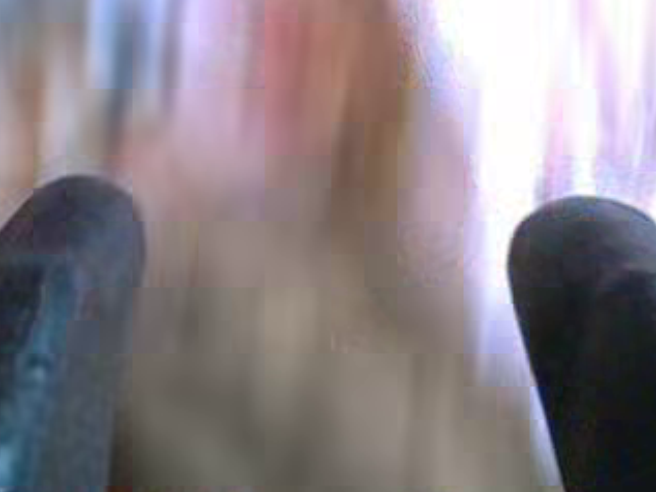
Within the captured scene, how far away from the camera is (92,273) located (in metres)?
0.076

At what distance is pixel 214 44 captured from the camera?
0.359 meters

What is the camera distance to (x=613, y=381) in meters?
0.079

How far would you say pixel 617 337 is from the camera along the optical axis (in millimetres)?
78

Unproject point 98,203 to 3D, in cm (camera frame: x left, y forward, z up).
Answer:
(2.6, 9.4, 0.5)

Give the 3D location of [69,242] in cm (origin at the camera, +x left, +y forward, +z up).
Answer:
(2.5, 8.0, 0.0)

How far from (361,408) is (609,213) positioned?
1.015 ft

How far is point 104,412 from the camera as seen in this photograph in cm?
7.9

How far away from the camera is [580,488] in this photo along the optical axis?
8.8cm

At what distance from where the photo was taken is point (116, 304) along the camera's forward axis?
85mm

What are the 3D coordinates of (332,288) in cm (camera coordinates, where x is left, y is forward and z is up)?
(-0.1, 38.4, -1.9)

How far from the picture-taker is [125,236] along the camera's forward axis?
9.5 centimetres

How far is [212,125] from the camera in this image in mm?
363
